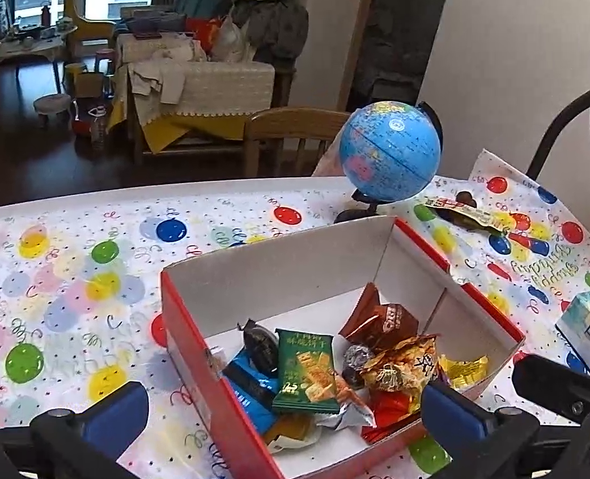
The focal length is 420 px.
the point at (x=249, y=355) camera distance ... 36.9 cm.
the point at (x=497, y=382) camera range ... 44.4 cm.
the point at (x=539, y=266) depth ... 64.5 cm.
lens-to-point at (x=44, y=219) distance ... 54.3 cm.
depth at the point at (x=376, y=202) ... 60.5 cm.
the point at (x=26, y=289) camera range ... 43.4 cm.
